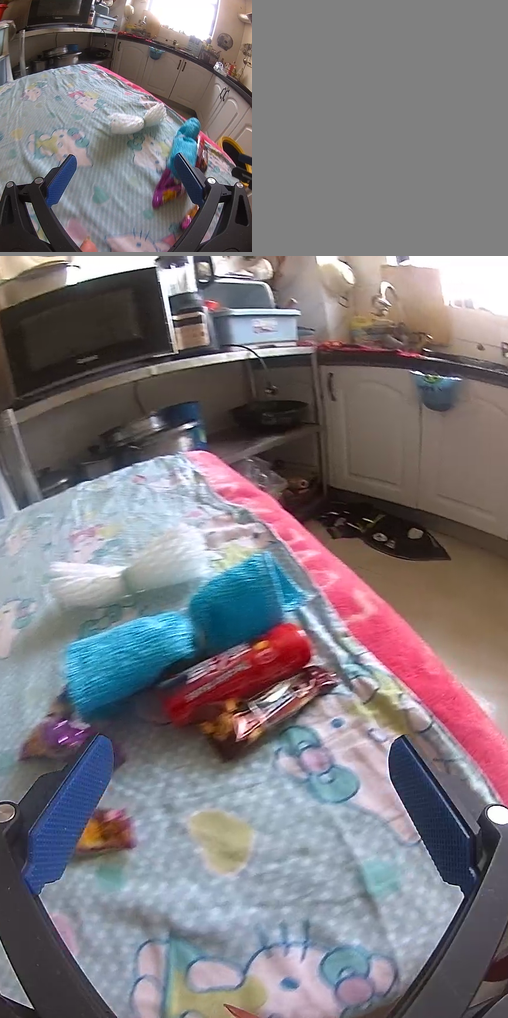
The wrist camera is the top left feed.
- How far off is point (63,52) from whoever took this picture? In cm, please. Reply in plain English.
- The range from the camera to point (63,52) is 72.0 centimeters.
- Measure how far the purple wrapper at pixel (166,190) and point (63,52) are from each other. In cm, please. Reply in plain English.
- As the crow flies, the purple wrapper at pixel (166,190) to point (63,52) is 104.4 centimeters.
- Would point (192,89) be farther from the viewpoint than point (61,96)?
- Yep
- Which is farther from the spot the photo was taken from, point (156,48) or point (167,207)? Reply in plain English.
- Comparing point (156,48) with point (167,207), the object at greater depth is point (156,48).
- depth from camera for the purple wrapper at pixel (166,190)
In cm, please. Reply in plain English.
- As far as I can tell, the purple wrapper at pixel (166,190) is 15.5 centimeters from the camera.
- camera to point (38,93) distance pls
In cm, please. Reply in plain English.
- The distance between the camera and point (38,93) comes out to 27.7 centimeters.
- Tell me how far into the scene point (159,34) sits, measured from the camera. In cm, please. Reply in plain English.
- The z-distance from the camera to point (159,34) is 142.2 centimeters.
